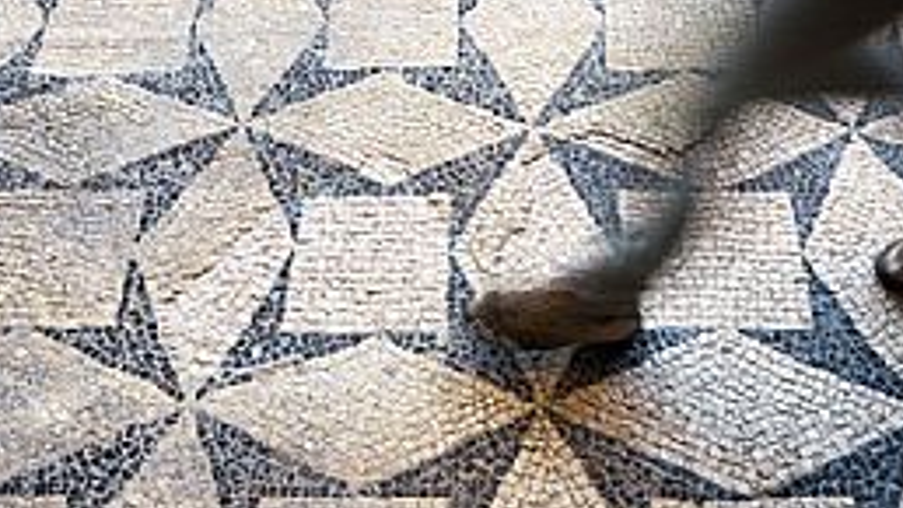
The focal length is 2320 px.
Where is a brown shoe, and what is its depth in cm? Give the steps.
Position in the image: (561, 313)
Endpoints: (470, 313), (638, 313)
Span in the image = 638 - 470 = 168 px
Real span: about 26.0 cm
Depth = focal length * real span / span in the image = 2320 * 26.0 / 168 = 359.0 cm
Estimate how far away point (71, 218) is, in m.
3.866
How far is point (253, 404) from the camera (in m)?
3.557
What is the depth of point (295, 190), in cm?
392.4
